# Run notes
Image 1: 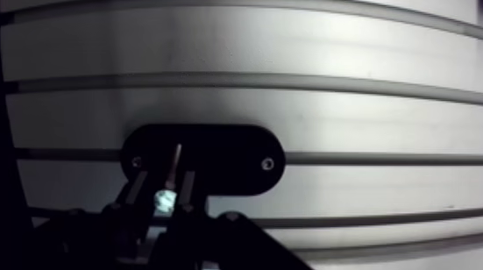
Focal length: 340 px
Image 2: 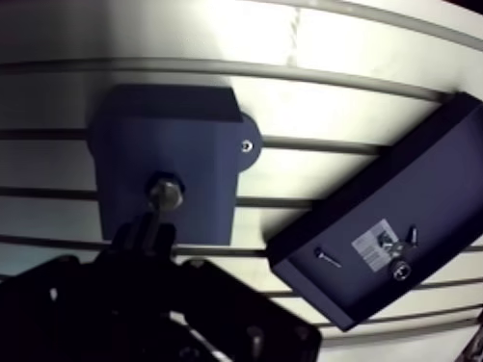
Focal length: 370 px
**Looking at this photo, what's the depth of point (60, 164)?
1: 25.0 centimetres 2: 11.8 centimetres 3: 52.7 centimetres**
1

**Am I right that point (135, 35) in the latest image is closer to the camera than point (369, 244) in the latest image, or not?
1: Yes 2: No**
1

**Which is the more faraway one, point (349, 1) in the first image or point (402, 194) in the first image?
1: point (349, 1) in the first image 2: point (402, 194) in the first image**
2

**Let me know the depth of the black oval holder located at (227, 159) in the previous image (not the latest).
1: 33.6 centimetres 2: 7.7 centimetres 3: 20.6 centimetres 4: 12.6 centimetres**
3

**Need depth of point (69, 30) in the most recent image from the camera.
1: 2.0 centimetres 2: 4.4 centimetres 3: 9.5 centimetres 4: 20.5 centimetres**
4

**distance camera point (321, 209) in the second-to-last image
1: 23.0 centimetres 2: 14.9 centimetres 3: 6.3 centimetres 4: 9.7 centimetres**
1

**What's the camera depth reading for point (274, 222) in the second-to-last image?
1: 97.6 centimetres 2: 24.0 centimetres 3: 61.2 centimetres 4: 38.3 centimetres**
2

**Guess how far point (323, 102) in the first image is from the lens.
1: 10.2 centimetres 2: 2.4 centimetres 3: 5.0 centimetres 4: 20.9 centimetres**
4

